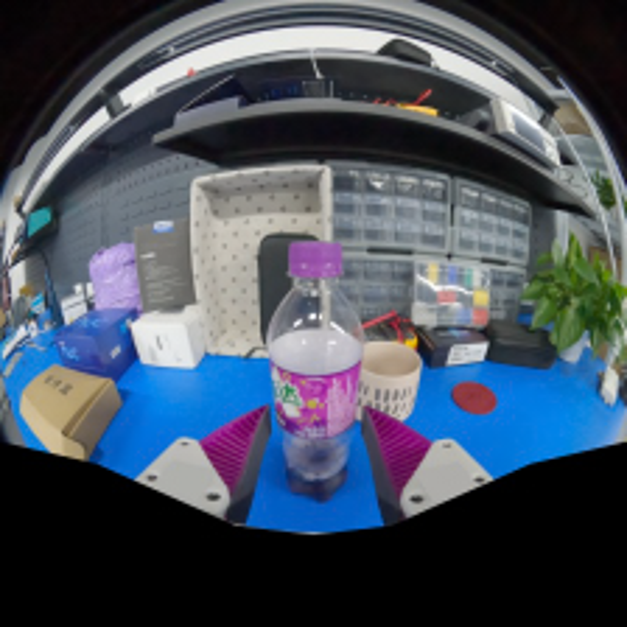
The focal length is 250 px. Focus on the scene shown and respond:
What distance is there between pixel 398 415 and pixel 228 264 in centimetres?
42.1

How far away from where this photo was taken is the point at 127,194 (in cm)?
58.7

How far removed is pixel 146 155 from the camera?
0.539m

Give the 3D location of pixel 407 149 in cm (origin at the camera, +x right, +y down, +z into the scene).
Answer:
(22.7, -39.8, 46.8)

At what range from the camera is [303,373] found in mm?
130

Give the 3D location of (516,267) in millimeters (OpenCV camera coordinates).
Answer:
(534, -120, 468)

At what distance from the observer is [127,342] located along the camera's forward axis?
1.323 ft

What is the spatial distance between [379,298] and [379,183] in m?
0.243

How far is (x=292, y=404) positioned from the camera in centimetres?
14.0

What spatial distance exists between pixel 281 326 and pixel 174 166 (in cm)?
75.4

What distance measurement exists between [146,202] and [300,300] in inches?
31.60

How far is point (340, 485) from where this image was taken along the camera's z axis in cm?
19.6

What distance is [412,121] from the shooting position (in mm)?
270

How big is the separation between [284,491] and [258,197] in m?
0.476

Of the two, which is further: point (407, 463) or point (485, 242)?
point (485, 242)

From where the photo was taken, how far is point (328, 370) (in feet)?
0.424

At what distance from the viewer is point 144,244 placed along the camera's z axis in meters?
0.409

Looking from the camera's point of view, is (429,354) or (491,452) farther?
(429,354)

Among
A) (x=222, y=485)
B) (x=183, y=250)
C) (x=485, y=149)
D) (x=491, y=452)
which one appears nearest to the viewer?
(x=222, y=485)

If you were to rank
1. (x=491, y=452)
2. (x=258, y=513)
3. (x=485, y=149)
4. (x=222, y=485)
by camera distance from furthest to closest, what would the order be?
(x=485, y=149)
(x=491, y=452)
(x=258, y=513)
(x=222, y=485)

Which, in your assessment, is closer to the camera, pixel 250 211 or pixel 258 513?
pixel 258 513

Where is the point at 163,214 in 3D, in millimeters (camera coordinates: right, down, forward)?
(-474, -310, 618)

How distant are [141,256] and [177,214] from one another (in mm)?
278
